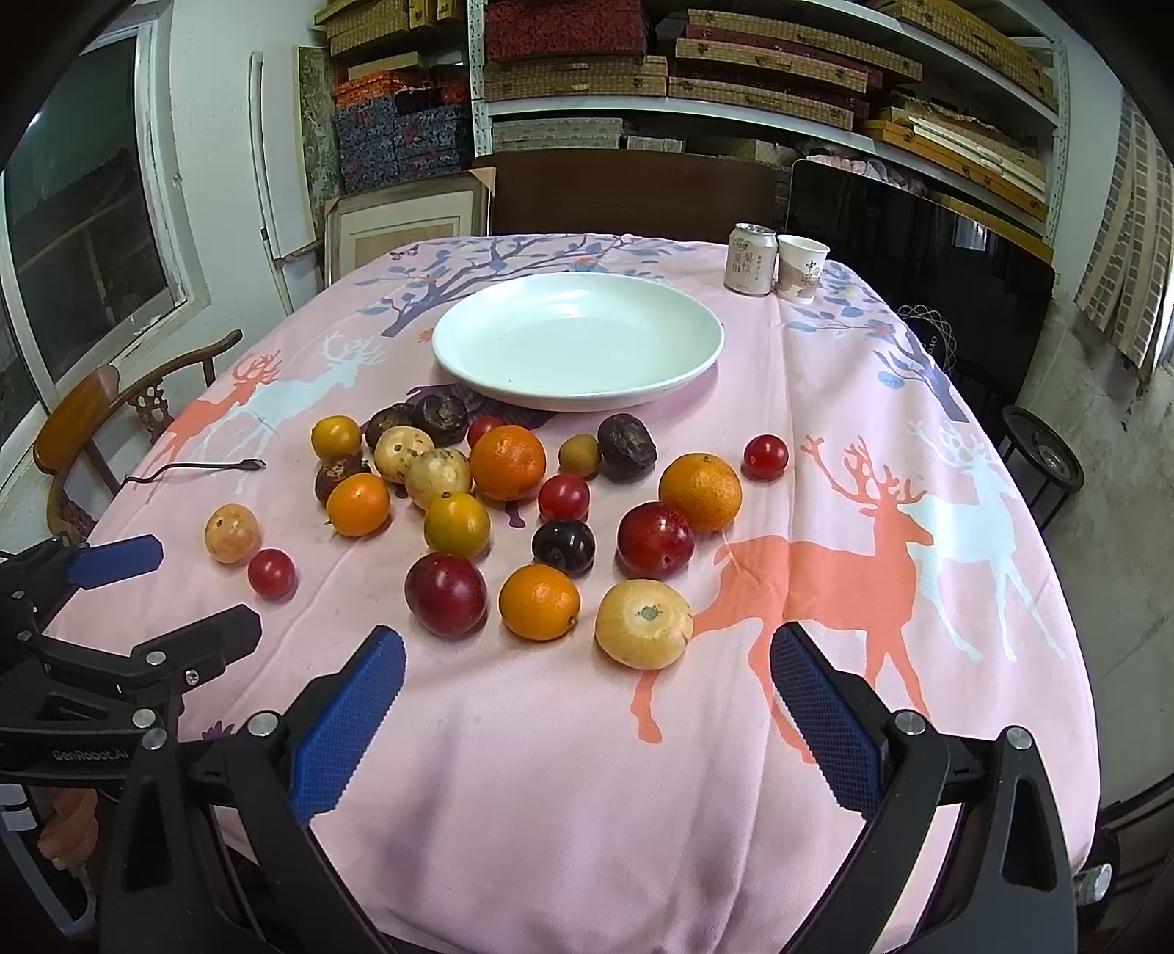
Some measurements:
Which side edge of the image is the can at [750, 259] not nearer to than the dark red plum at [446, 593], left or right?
Left.
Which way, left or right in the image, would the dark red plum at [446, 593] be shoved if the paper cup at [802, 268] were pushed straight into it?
Left.
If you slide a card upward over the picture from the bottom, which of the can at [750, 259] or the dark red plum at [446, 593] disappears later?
The can.
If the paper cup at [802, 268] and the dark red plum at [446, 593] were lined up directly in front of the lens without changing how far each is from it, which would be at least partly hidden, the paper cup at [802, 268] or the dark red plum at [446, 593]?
The paper cup.
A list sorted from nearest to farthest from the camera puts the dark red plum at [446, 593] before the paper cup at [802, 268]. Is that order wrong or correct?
Correct.
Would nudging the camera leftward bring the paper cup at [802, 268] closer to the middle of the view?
No.
